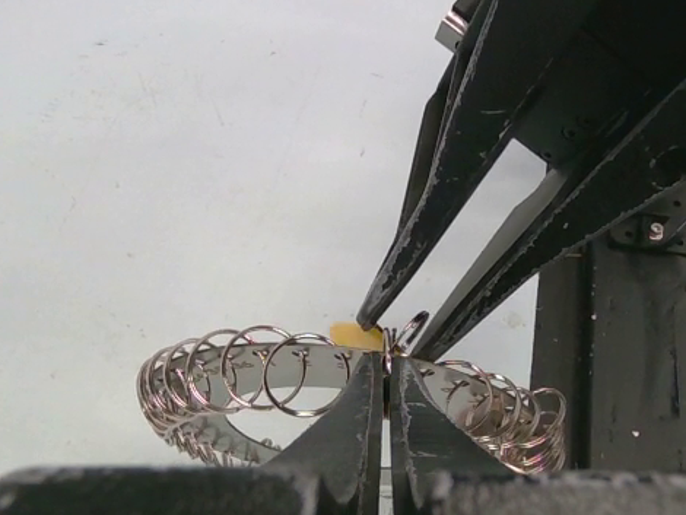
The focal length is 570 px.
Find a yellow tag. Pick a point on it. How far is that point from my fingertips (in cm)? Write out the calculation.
Where the fingertips would meet: pixel (386, 369), depth ≈ 14.9 cm
Yellow tag: pixel (345, 333), depth ≈ 17.7 cm
Forward = object depth − fingertip depth = 17.7 − 14.9 = 2.8 cm
Right of the fingertips ≈ -1.3 cm
Down from the fingertips ≈ -0.8 cm
Total distance = √(forward² + right² + down²) = √(2.8² + (-1.3)² + (-0.8)²) = 3.2 cm
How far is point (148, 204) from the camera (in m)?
0.485
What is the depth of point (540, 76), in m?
0.119
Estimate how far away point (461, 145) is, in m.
0.132
